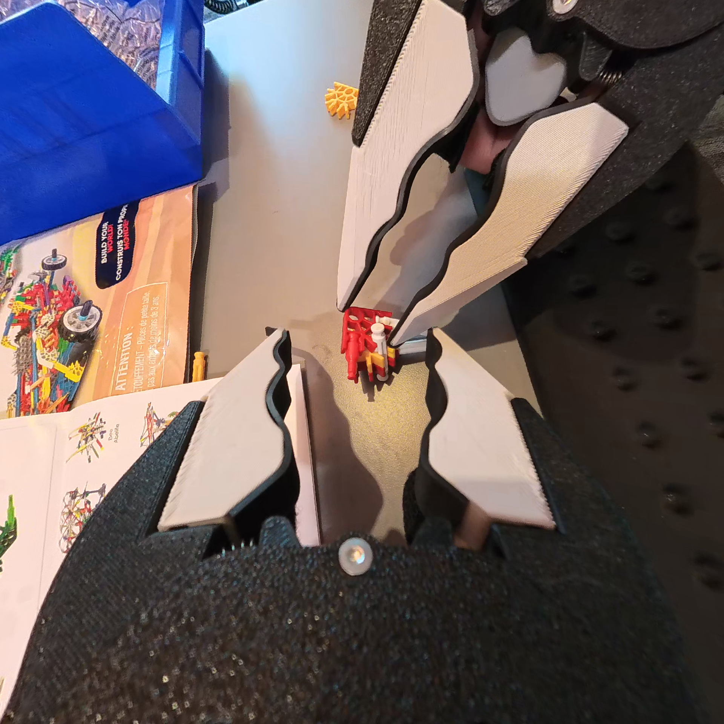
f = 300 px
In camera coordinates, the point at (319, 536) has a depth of 14 cm.
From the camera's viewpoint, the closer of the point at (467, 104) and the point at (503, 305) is the point at (467, 104).
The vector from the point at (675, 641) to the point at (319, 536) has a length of 13 cm.
